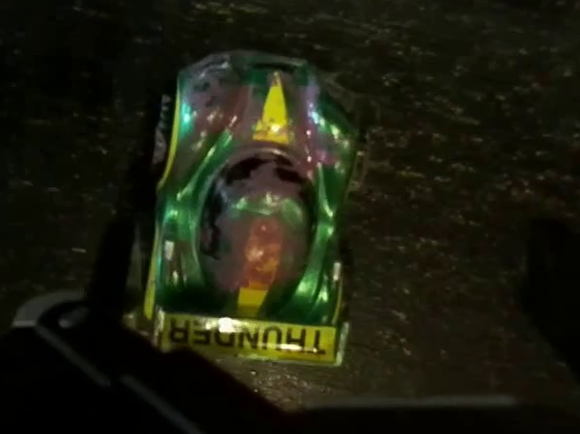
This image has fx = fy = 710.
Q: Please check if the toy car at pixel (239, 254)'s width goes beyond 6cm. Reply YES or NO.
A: NO.
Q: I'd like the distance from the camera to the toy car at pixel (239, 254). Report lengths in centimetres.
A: Approx. 18.1cm.
